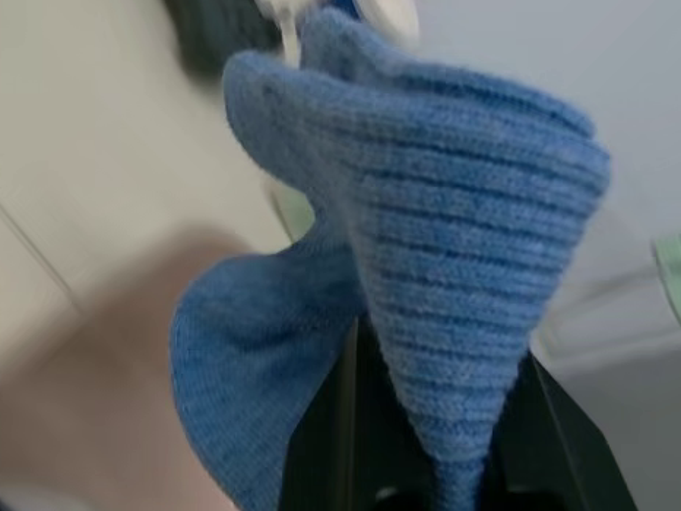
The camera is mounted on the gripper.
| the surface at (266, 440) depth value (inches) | 4 |
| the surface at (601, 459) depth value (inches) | 2 |
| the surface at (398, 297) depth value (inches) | 2 |
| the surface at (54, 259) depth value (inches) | 11 |
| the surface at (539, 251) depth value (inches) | 2 |
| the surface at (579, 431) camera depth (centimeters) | 6 |
